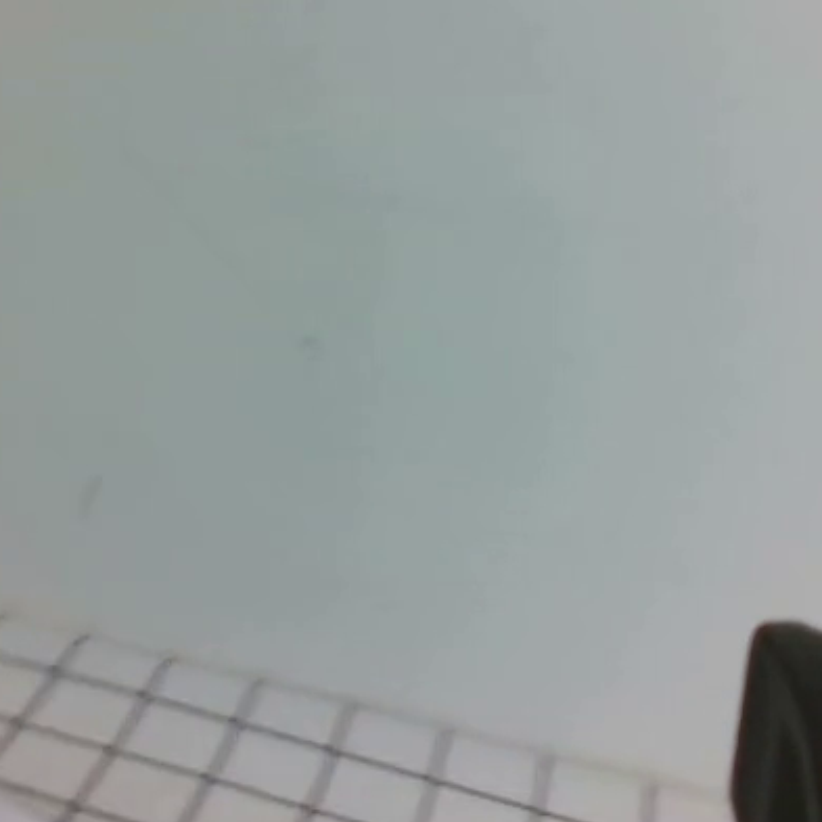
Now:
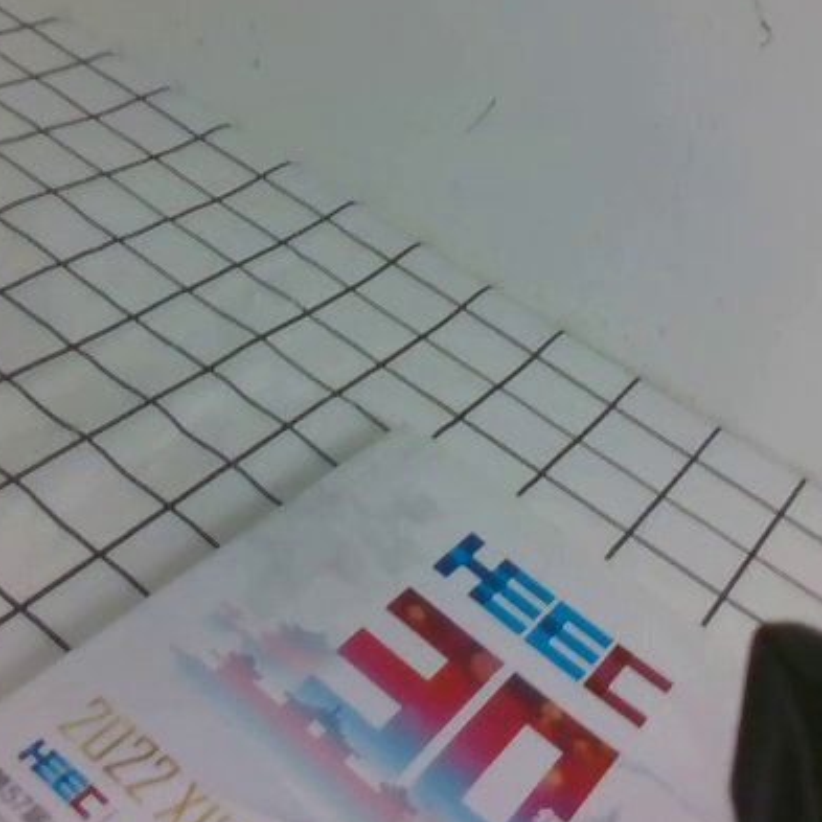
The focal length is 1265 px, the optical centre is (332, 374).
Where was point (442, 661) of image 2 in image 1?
out of view
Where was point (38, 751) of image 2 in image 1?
out of view
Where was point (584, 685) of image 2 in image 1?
out of view
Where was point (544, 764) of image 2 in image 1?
out of view
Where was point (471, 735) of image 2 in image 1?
out of view
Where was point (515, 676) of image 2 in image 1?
out of view
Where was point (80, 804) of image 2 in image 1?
out of view
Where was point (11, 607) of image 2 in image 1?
out of view
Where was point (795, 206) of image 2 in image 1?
[414, 512]
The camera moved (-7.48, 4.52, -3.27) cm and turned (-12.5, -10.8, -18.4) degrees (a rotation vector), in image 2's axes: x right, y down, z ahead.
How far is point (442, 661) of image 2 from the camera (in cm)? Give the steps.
In image 1: out of view, so can't triangulate
Depth ≈ 48.7 cm
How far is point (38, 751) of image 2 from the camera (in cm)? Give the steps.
In image 1: out of view, so can't triangulate
Depth ≈ 41.2 cm
